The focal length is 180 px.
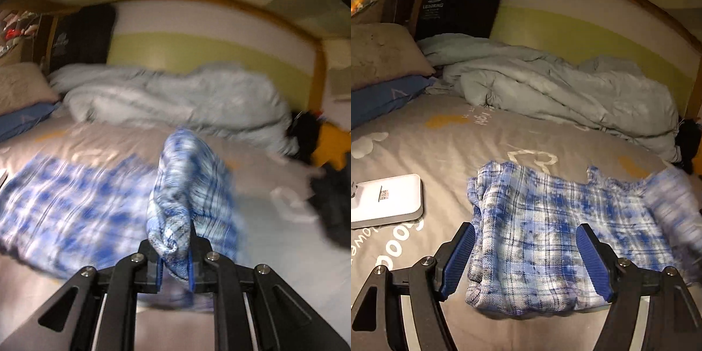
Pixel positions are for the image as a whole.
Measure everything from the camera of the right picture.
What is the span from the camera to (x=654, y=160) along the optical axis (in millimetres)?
584

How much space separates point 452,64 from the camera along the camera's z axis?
2.042 feet

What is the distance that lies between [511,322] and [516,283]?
4.4 cm

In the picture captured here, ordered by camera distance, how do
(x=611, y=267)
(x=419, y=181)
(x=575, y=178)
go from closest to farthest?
(x=611, y=267)
(x=419, y=181)
(x=575, y=178)

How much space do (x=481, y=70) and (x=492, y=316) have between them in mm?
706

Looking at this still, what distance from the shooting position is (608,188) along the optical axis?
318mm

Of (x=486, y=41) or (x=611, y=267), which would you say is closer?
(x=611, y=267)

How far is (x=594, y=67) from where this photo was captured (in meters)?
0.78

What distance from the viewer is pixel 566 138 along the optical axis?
1.792 feet

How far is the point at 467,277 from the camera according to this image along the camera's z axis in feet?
0.52

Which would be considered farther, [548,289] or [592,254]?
[548,289]

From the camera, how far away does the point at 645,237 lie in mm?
214

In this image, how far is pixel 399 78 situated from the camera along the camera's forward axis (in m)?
0.50

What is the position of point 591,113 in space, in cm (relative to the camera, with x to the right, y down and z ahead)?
(24.7, -23.5, 61.4)

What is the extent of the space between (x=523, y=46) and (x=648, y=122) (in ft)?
2.08

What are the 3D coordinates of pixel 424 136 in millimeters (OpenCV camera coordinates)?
(-245, -95, 375)

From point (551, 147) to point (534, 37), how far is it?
0.76 m
